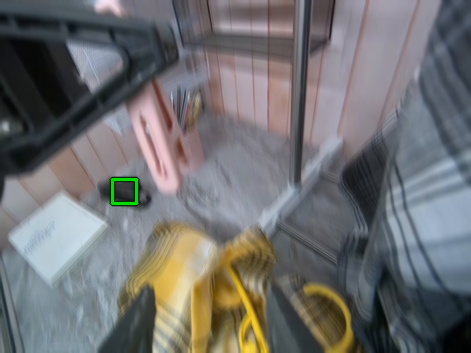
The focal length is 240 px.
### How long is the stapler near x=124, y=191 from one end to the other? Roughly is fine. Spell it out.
One hundred forty-seven millimetres

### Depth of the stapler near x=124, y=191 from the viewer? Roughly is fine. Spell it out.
Five hundred ninety-five millimetres

